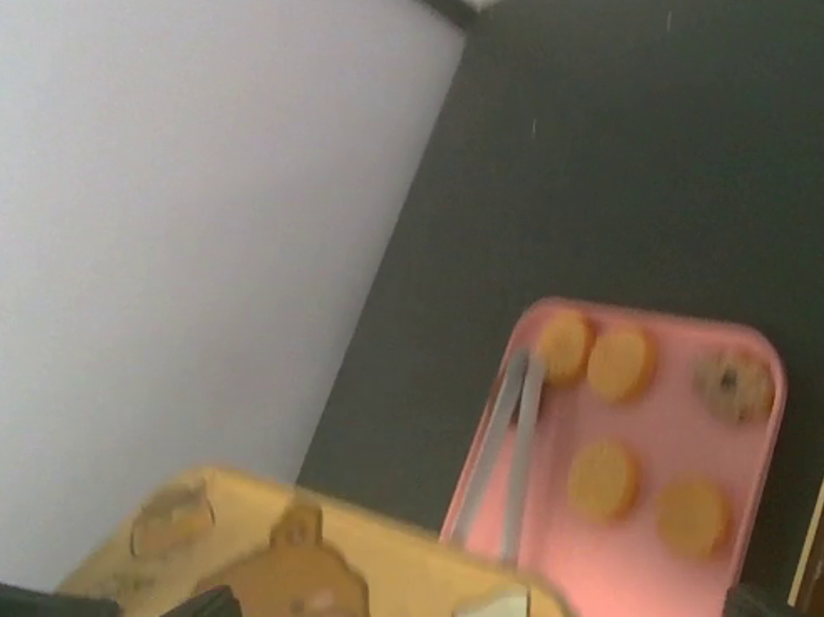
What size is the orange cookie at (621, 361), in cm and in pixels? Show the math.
Real size ≈ 4.5 cm
Opposite edges: (621, 328), (621, 400)
Size in the image = 400 − 328 = 72 px
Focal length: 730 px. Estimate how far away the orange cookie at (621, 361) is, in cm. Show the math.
Depth = focal length × real size ÷ size in the image = 730 × 4.5 ÷ 72 = 45.6 cm
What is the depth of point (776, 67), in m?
0.47
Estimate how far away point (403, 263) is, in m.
0.75
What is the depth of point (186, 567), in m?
0.27
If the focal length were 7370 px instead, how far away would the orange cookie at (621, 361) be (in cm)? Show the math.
Depth = focal length × real size ÷ size in the image = 7370 × 4.5 ÷ 72 = 460.6 cm
